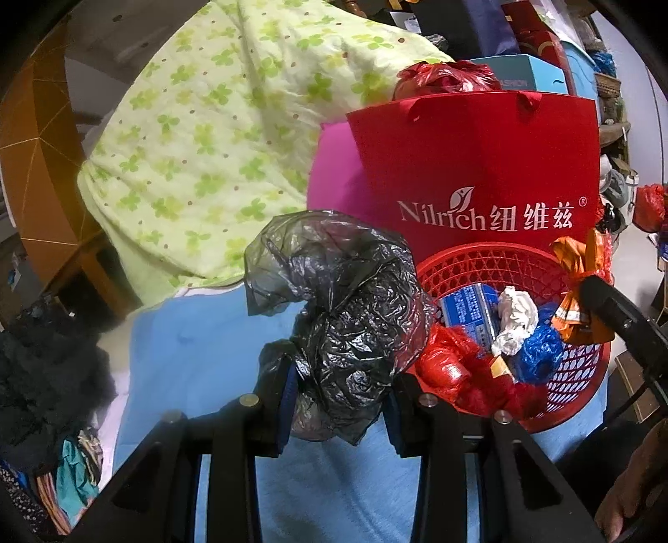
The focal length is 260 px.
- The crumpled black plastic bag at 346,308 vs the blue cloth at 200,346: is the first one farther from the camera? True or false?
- false
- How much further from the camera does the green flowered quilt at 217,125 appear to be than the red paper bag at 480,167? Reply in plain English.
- 54.9 cm farther.
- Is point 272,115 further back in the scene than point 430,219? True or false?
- true
